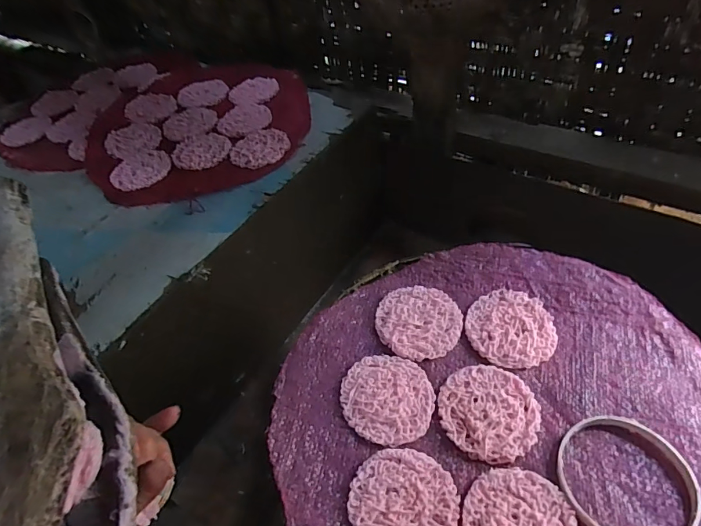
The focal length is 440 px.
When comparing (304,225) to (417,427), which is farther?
(304,225)

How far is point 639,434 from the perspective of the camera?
0.34 m

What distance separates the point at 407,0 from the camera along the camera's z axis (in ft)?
1.67

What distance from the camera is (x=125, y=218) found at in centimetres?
54.8

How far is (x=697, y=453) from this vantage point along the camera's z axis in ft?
1.08

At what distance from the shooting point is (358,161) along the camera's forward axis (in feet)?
2.13

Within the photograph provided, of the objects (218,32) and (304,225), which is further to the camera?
(218,32)

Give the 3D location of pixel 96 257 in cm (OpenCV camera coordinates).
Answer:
(-29.0, -0.6, 50.6)

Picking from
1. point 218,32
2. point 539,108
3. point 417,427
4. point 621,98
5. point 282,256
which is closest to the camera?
point 417,427

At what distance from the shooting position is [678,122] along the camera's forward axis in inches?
24.41

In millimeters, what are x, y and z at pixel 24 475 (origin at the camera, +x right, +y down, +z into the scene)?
(-119, 78, 162)

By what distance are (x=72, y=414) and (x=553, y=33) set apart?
72.9cm

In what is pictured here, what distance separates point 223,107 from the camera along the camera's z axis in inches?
26.86

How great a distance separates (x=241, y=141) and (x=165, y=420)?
0.42 meters

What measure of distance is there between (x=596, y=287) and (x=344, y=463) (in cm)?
28.6

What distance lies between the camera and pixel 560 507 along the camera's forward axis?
0.32 metres

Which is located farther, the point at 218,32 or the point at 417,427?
the point at 218,32

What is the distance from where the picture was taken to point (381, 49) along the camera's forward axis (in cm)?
81.2

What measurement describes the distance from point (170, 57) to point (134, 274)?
0.53 m

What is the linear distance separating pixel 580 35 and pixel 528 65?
80 mm

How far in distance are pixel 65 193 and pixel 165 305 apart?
269mm

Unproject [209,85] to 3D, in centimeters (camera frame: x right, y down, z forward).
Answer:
(-23.2, -29.1, 72.8)

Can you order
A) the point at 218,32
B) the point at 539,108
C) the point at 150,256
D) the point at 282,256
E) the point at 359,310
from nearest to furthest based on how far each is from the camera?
the point at 359,310 < the point at 150,256 < the point at 282,256 < the point at 539,108 < the point at 218,32
